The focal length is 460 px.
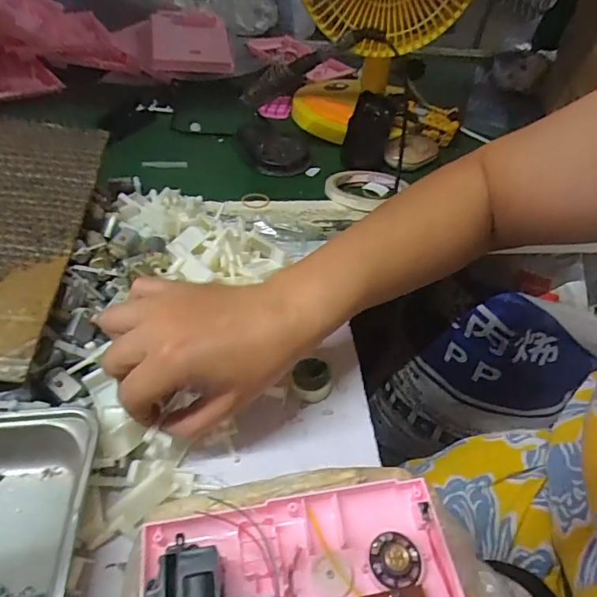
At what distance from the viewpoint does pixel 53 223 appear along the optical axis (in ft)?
1.176

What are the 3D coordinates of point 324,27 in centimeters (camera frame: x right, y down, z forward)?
(3.3, -33.7, 56.7)

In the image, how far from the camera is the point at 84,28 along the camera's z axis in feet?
2.328

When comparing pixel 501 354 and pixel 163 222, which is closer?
pixel 163 222

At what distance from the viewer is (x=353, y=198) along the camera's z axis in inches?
20.11

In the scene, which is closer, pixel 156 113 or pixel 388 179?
pixel 388 179

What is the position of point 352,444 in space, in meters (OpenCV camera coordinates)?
(0.039, 0.107, 0.332)

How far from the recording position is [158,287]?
29.7 cm

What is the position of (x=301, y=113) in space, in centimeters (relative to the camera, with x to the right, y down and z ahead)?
(0.4, -26.7, 65.7)

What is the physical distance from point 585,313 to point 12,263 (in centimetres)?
63.9

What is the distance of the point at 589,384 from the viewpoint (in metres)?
0.401

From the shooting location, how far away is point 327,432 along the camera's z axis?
1.110 ft

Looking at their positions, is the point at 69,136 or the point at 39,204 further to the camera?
the point at 69,136

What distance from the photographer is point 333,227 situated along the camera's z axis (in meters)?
0.499

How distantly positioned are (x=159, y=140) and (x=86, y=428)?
443 mm

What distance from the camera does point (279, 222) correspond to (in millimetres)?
485

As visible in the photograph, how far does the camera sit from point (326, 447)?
33.1 centimetres

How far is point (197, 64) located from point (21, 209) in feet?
1.607

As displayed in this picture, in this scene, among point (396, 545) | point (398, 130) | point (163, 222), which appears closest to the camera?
point (396, 545)

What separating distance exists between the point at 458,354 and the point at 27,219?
0.621m

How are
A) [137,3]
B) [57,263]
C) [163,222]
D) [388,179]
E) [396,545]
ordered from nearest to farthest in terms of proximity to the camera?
1. [396,545]
2. [57,263]
3. [163,222]
4. [388,179]
5. [137,3]

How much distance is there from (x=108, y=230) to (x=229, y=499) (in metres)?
0.266

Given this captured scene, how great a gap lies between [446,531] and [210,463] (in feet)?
0.516
